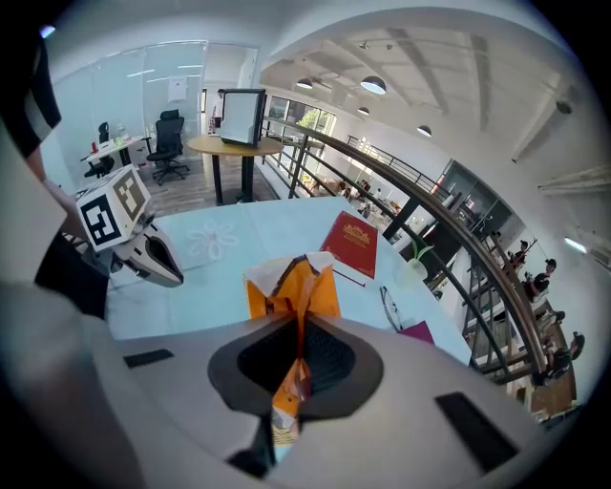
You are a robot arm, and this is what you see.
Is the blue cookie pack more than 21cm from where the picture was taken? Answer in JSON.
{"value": null}

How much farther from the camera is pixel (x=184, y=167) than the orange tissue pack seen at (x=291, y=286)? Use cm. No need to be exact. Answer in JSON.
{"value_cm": 190}

